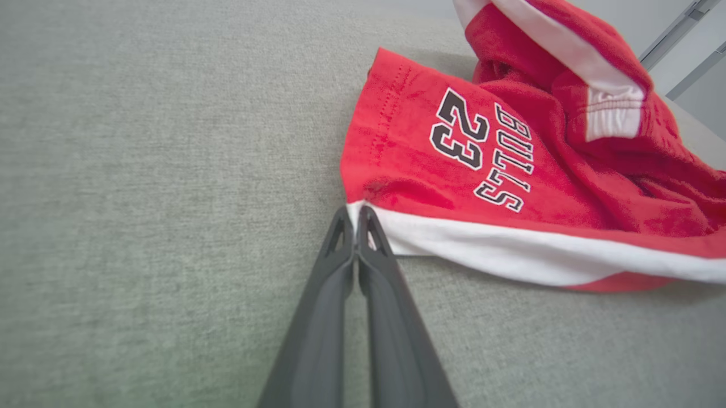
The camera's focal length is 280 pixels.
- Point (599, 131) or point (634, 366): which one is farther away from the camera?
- Point (599, 131).
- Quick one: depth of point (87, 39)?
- 14.9 cm.
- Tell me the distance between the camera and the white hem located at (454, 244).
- 11.3 cm.
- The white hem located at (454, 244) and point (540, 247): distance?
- 3.6 cm.
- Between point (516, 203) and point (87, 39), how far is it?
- 25.3 cm.
